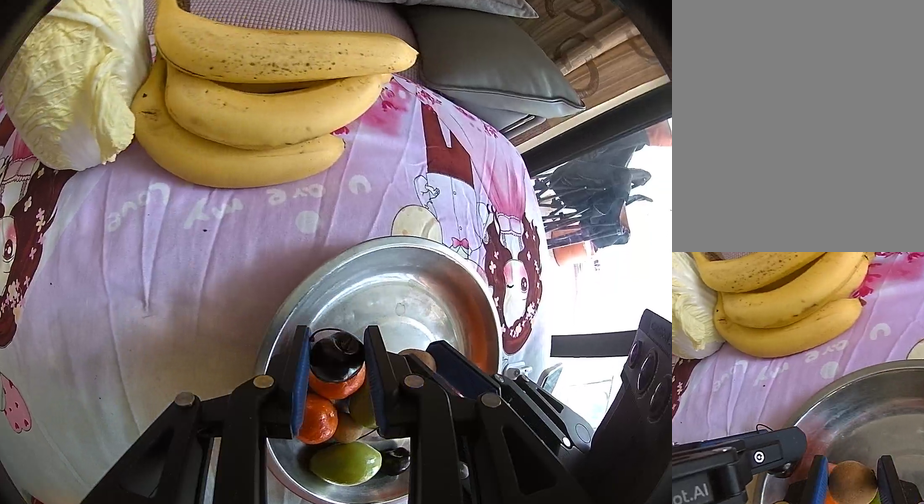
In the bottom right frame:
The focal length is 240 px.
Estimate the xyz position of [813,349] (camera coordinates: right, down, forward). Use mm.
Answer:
(17, -31, 258)

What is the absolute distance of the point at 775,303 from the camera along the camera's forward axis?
22.6 cm

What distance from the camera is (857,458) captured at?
0.18 meters

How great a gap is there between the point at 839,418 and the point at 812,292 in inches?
4.59

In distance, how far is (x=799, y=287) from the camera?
0.22m

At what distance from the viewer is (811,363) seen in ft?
0.80

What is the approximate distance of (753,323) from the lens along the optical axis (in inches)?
9.55

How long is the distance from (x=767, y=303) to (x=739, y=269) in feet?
0.15

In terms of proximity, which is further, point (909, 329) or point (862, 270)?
point (862, 270)

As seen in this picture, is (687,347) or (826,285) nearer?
(826,285)

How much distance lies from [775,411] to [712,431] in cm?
9.2

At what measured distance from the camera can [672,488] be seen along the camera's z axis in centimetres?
5.0

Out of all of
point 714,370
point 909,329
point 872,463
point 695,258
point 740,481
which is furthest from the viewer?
point 714,370

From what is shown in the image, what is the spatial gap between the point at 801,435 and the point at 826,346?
13.1 cm

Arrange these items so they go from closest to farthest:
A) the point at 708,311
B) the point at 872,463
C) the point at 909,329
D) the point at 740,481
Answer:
the point at 740,481
the point at 872,463
the point at 909,329
the point at 708,311

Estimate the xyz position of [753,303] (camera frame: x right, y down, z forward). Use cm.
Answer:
(-4.7, -7.6, 23.6)

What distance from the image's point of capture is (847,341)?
0.781ft

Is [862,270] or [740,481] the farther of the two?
[862,270]

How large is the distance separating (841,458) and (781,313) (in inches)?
5.62

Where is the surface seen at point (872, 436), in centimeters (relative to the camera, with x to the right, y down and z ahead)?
(5.9, 4.7, 18.5)

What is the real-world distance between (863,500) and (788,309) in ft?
0.58

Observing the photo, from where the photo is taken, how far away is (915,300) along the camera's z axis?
0.22 metres

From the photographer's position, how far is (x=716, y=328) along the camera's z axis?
29.3 cm
